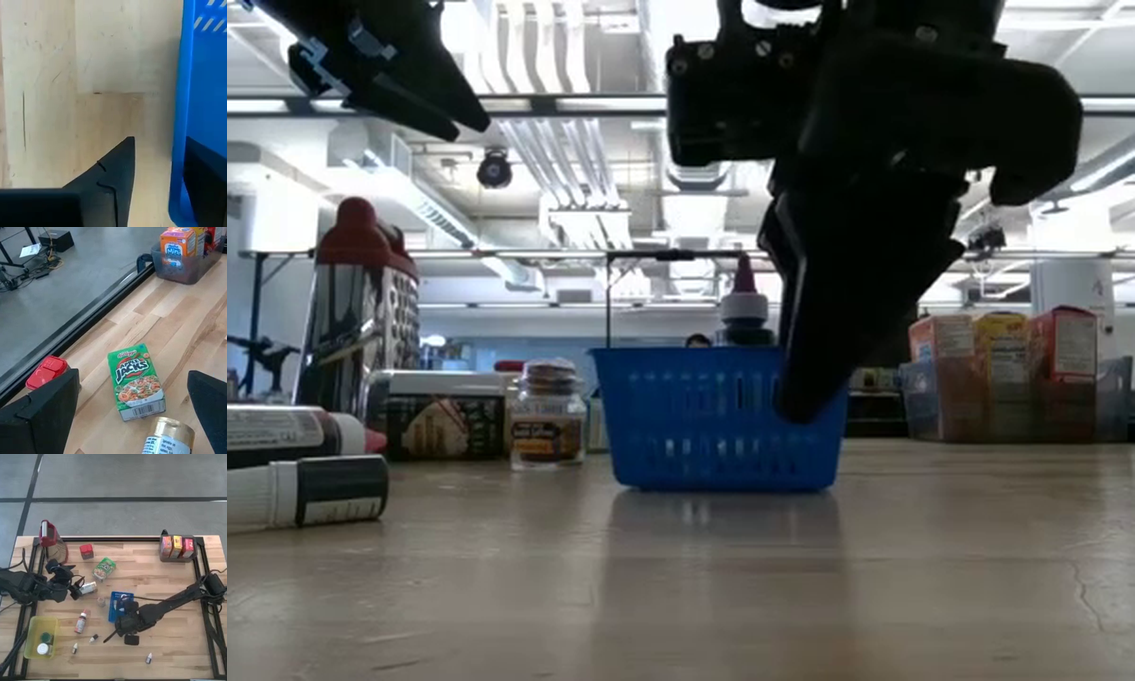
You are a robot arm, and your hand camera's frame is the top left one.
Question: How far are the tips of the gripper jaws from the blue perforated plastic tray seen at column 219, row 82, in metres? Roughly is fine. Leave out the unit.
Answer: 0.07

